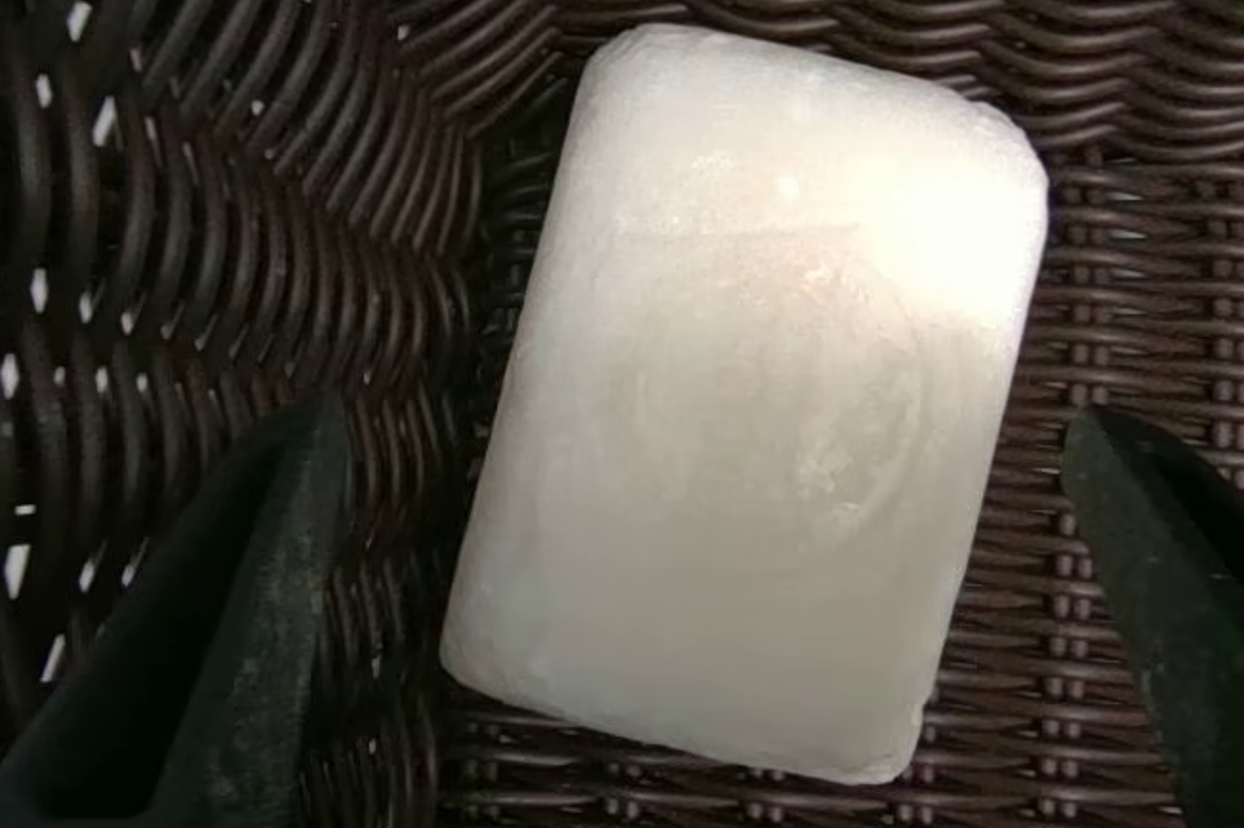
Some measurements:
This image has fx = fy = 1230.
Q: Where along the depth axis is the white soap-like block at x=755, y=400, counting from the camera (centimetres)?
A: The white soap-like block at x=755, y=400 sits about 14.7 centimetres away.
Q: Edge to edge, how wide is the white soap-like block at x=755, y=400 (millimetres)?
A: It measures about 60 millimetres.
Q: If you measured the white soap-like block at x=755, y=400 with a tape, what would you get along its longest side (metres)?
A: Roughly 0.087 metres.
